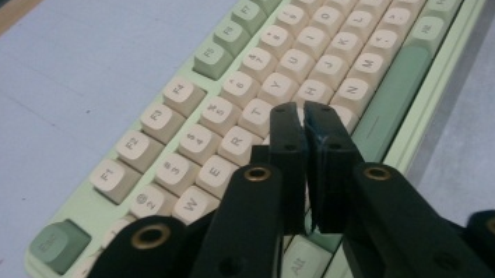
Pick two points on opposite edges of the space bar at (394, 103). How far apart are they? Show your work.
True size ≈ 1.7 cm
Edge pixels: (375, 94), (406, 109)
Size in the image = √((406 − 375)² + (109 − 94)²) = 34 px
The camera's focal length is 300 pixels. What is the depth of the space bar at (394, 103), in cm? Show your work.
Depth = focal length × true size / size in the image = 300 × 1.7 / 34 = 15.0 cm
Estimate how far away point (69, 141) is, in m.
0.22
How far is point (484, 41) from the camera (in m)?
0.19
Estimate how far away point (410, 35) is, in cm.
16.7
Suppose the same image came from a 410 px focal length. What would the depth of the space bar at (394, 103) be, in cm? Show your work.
Depth = focal length × true size / size in the image = 410 × 1.7 / 34 = 20.5 cm
